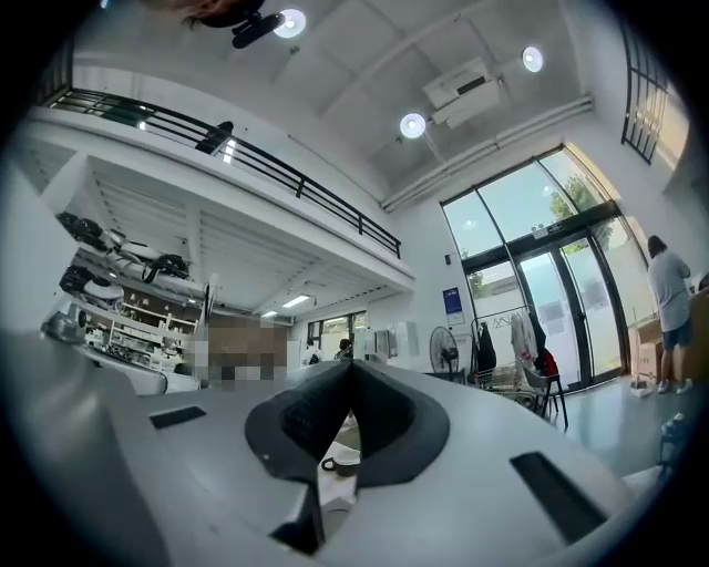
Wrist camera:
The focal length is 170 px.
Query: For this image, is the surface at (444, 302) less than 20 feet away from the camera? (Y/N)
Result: Y
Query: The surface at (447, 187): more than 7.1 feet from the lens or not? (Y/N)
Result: Y
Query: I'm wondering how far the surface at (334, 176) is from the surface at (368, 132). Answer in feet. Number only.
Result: 5.0
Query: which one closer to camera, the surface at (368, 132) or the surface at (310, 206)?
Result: surface at (310, 206)
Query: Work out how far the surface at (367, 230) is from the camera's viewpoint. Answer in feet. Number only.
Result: 11.3
